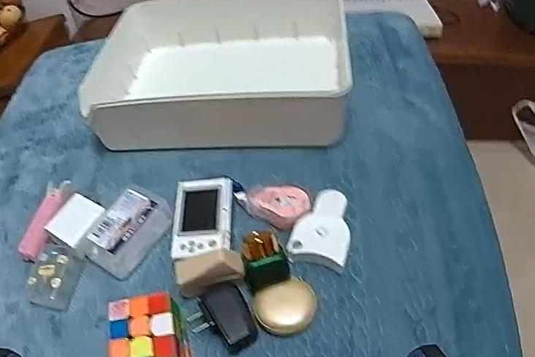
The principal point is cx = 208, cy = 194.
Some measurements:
[request] Report the vector from the camera to the white handheld console as three numbers in centimetres, with axes x right, y down, z forward.
[reply] (-1.3, 0.0, 43.5)
[request] What is the camera-relative position of the black plug adapter, in centimetres, with the axes x right, y down, z forward?
[reply] (1.3, 8.8, 36.7)
[request] Locate the label in 3D relative to the camera. Output x, y, z in centimetres, where the axes are x right, y down, z forward.
[reply] (-8.7, 1.4, 43.0)
